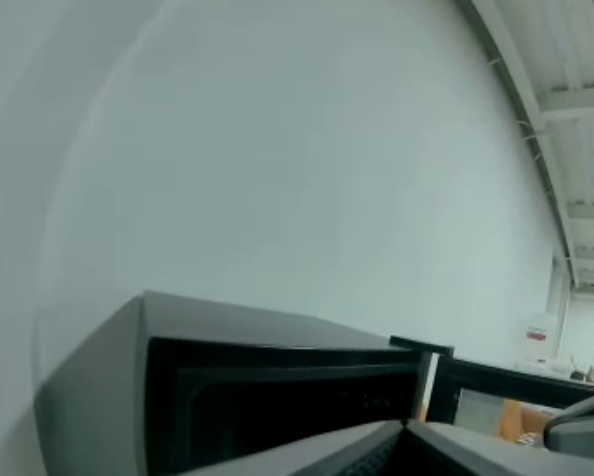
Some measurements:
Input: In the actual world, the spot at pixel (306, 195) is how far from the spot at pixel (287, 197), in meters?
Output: about 0.051 m
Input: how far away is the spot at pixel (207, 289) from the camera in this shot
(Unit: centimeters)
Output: about 53.4 cm
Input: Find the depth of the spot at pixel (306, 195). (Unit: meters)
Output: about 0.655 m
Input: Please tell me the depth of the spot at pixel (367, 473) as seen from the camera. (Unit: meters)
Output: about 0.059 m
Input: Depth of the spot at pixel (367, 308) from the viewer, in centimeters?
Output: about 74.0 cm
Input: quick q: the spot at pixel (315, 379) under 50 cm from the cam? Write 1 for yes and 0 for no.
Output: 1
